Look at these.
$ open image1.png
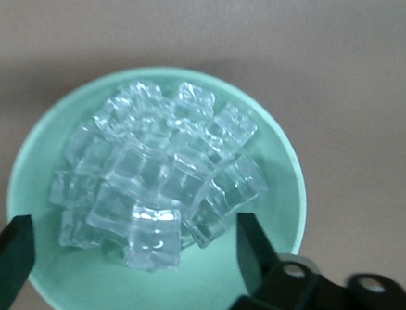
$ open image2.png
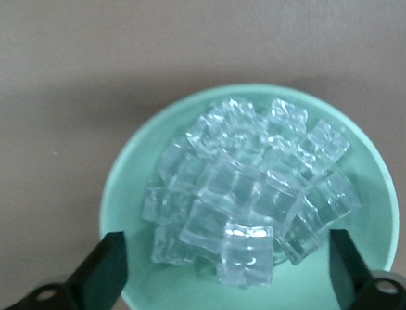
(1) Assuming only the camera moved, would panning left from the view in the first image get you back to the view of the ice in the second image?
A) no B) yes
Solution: B
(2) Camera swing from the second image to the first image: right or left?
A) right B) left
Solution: A
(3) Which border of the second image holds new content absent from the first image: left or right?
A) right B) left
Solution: B
